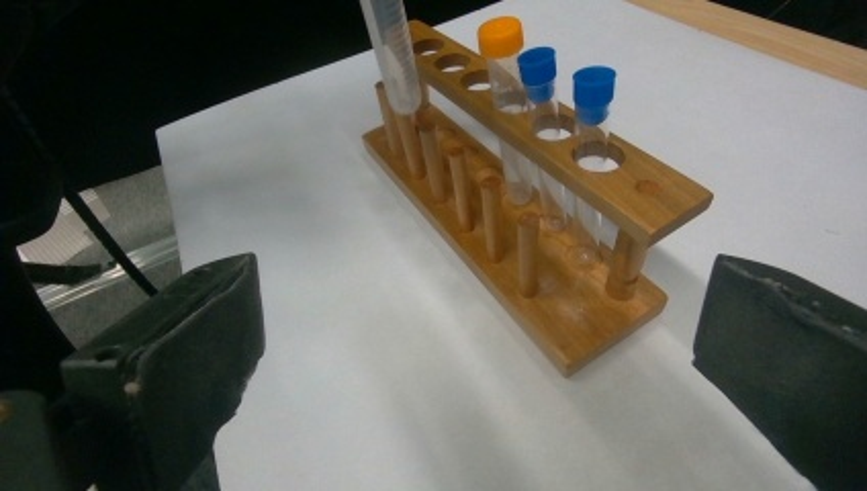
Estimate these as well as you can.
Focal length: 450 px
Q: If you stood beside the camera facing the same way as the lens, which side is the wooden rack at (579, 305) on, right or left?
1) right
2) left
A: 1
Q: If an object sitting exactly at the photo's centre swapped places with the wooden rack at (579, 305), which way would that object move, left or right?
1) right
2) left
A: 1
